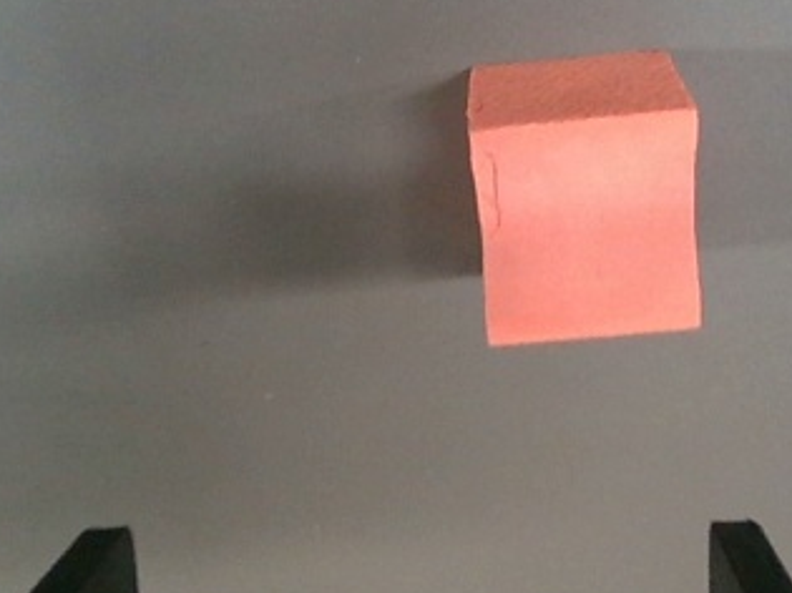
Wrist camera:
### What's the depth of the orange block located at 587,204 in this frame, in centimeters? Return JSON.
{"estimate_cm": 25.9}

### How wide do my fingers need to spread to hold the orange block located at 587,204, in centimeters? Return JSON.
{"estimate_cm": 5.8}

### Length of the orange block located at 587,204 (longest side), in centimeters? Return JSON.
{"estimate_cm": 8.4}

